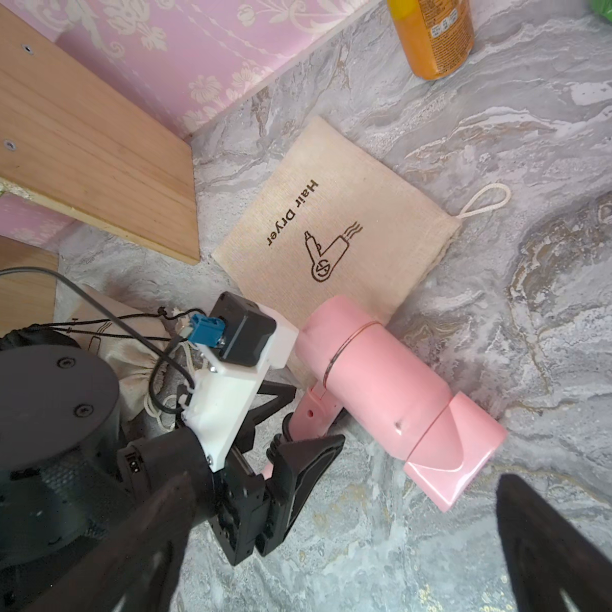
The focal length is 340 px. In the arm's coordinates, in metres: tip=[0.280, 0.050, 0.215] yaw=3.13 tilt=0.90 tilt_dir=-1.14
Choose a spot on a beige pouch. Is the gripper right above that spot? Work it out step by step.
Beige pouch: at (336, 230)
Where the gripper would land: (450, 455)
Offset right in the picture ≈ -0.111 m
Offset up in the picture ≈ 0.202 m
Picture right, in the arm's axes = (cos(yaw), sin(yaw)) = (cos(3.13), sin(3.13)) = (-1.000, 0.012)
Picture up, in the arm's axes = (-sin(yaw), cos(yaw)) = (-0.012, -1.000)
Move = offset right × picture right + offset up × picture up = -0.111 × (-1.000, 0.012) + 0.202 × (-0.012, -1.000) = (0.109, -0.203) m
Target = tip + move = (0.280, 0.050) + (0.109, -0.203) = (0.389, -0.153) m
Distance to move = √(0.109² + (-0.203)²) = 0.230 m
Lined up (within 0.02 m)? 0.230 ≥ 0.02, so no
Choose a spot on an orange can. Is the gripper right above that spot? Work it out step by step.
Orange can: at (435, 28)
Where the gripper would land: (450, 455)
Offset right in the picture ≈ 0.019 m, after correcting for the viewing angle (in raw pixels, the point is left of the landing spot)
Offset up in the picture ≈ 0.323 m
Picture right, in the arm's axes = (cos(yaw), sin(yaw)) = (cos(3.13), sin(3.13)) = (-1.000, 0.012)
Picture up, in the arm's axes = (-sin(yaw), cos(yaw)) = (-0.012, -1.000)
Move = offset right × picture right + offset up × picture up = 0.019 × (-1.000, 0.012) + 0.323 × (-0.012, -1.000) = (-0.023, -0.323) m
Target = tip + move = (0.280, 0.050) + (-0.023, -0.323) = (0.257, -0.273) m
Distance to move = √((-0.023)² + (-0.323)²) = 0.324 m
Lined up (within 0.02 m)? 0.324 ≥ 0.02, so no
